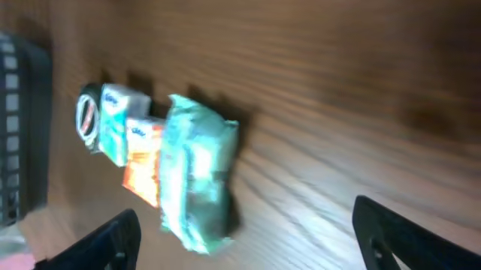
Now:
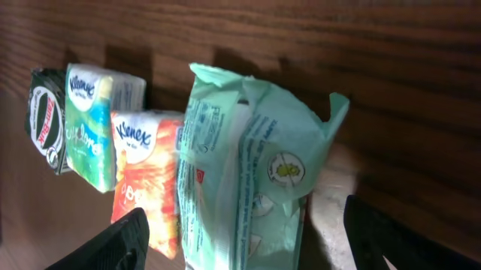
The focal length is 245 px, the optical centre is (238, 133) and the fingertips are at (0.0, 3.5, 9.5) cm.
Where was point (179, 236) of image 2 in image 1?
[159, 194]
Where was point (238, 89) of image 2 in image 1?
[191, 113]
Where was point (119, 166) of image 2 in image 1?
[129, 151]
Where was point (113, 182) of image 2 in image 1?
[126, 160]
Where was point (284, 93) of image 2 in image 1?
[215, 116]
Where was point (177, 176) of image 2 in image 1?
[160, 158]
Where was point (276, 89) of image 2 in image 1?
[212, 114]
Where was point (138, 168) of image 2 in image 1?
[140, 152]
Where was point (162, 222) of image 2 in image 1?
[151, 184]
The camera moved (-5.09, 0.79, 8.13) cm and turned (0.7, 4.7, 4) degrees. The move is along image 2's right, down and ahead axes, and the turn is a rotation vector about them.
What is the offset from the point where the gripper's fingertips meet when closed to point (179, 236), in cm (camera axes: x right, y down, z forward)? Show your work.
Match in image 1: (159, 194)
Lens distortion: small
With the camera's turn undone = (159, 194) rotated by (-0.7, -4.7, -4) degrees = (141, 205)
Shift in x = 141 − 179 = -38 px
Pixels from centre = 141 − 238 = -97 px
Depth = (focal length × move right − pixels from centre × move ahead) / shift = (245 × (-5.09) − (-97) × 8.13) / (-38) = (-1247.05 − (-788.61)) / (-38) = -458.44 / (-38) = 12.1 cm
Right of the camera = (x − centre x) × depth / focal length = (179 − 238) × 12.1 / 245 = -2.9 cm
Down from the camera = (y − centre y) × depth / focal length = (236 − 133) × 12.1 / 245 = 5.1 cm
From the fingertips = (right, down, depth) − fingertips = (-2.9, 5.1, 12.1) − (0.0, 3.5, 9.5) = (-2.9, 1.6, 2.6) cm
Between the fingers? no
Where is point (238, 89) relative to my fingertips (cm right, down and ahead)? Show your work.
Match in image 1: (191, 113)
Lens distortion: small
With the camera's turn undone = (191, 113) rotated by (-0.7, -4.7, -4) degrees = (169, 120)
Shift in x = 169 − 238 = -69 px
Pixels from centre = 169 − 238 = -69 px
Depth = (focal length × move right − pixels from centre × move ahead) / shift = (245 × (-5.09) − (-69) × 8.13) / (-69) = (-1247.05 − (-560.97)) / (-69) = -686.08 / (-69) = 9.9 cm
Right of the camera = (x − centre x) × depth / focal length = (238 − 238) × 9.9 / 245 = 0.0 cm
Down from the camera = (y − centre y) × depth / focal length = (89 − 133) × 9.9 / 245 = -1.8 cm
From the fingertips = (right, down, depth) − fingertips = (0.0, -1.8, 9.9) − (0.0, 3.5, 9.5) = (0.0, -5.3, 0.4) cm
Between the fingers? no
